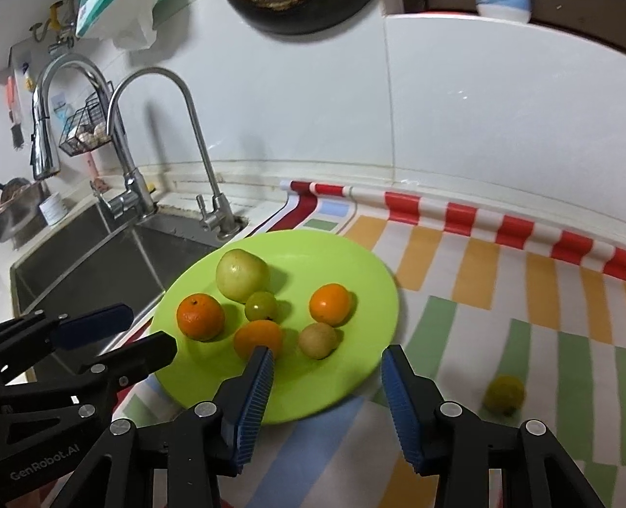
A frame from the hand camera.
<question>Say which is more distant from the camera: the small lime-like fruit at (504,393) or the spot at (341,114).</question>
<answer>spot at (341,114)</answer>
<question>Say which is more distant from the camera: the spot at (545,269) or the spot at (477,175).</question>
<answer>spot at (477,175)</answer>
<question>Say which is more distant from the camera: the spot at (571,360) or the spot at (456,98).</question>
<answer>spot at (456,98)</answer>
